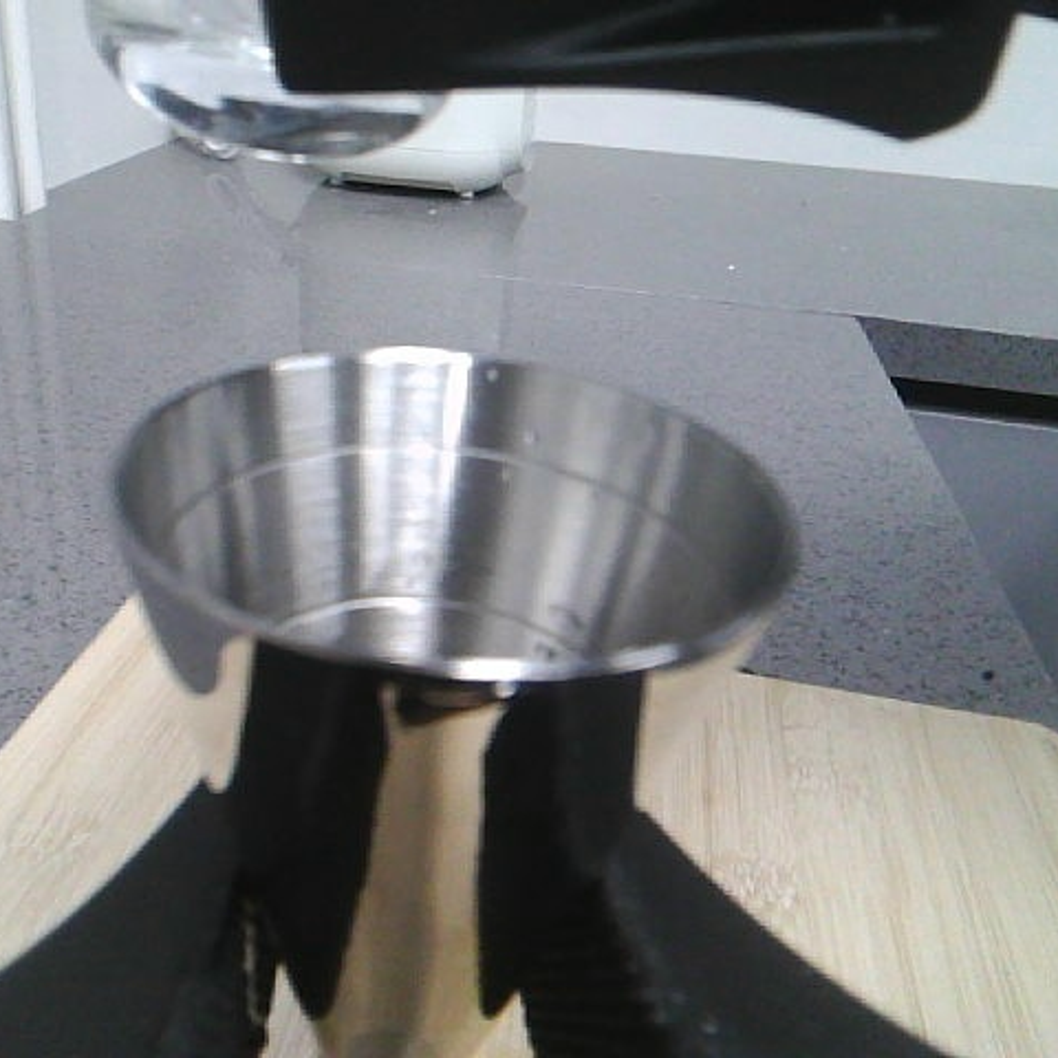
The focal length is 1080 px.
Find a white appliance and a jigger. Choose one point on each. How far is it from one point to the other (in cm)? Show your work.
White appliance: pixel (474, 144), depth: about 93.8 cm
Jigger: pixel (430, 571), depth: about 13.2 cm
Difference in the image plane: about 30.9 cm
Depth difference = 93.8 - 13.2 = 80.6 cm
Straight-line distance = sqrt(difference in the image plane^2 + depth difference^2) = sqrt(30.9^2 + 80.6^2) = 86.3 cm
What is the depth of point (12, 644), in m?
0.346
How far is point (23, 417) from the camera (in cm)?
50.1
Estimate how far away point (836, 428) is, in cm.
55.1
